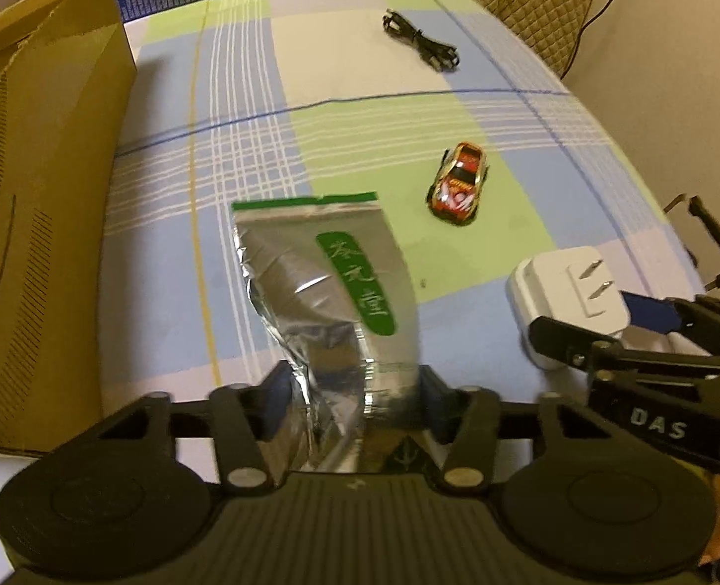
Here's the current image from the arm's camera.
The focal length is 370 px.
In terms of distance to the camera, between the spot at pixel x=183, y=208 and the spot at pixel x=303, y=549 the larger belongs to the spot at pixel x=183, y=208.
The spot at pixel x=512, y=306 appears at a camera distance of twenty centimetres.
In camera coordinates, the spot at pixel x=615, y=229 has a depth of twenty-four centimetres.
Relative to the camera, the spot at pixel x=385, y=300 sits at a depth of fifteen centimetres.
The spot at pixel x=115, y=239 is at a depth of twenty centimetres.
From the lens, the spot at pixel x=128, y=324 is about eighteen centimetres away.
